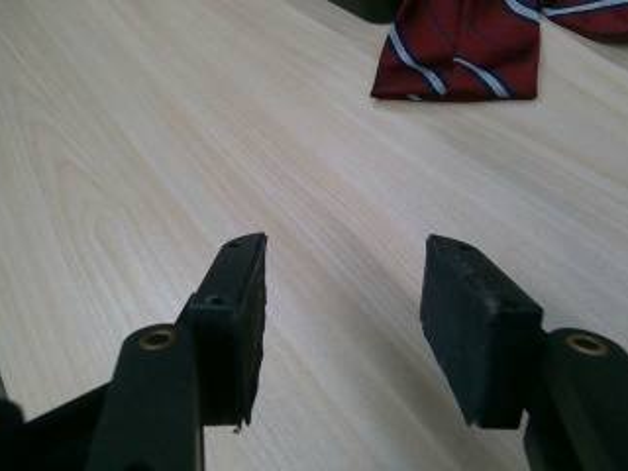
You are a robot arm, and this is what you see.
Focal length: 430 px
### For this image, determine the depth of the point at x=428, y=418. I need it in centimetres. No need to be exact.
Relative to the camera, the point at x=428, y=418 sits at a depth of 13 centimetres.

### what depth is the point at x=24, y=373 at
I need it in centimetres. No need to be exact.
Relative to the camera, the point at x=24, y=373 sits at a depth of 18 centimetres.

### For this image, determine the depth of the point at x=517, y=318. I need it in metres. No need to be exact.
The camera is separated from the point at x=517, y=318 by 0.07 metres.

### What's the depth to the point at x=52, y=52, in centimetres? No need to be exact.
The depth of the point at x=52, y=52 is 27 centimetres.

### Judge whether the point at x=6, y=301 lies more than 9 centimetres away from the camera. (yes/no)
yes

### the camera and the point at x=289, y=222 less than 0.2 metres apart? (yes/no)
yes

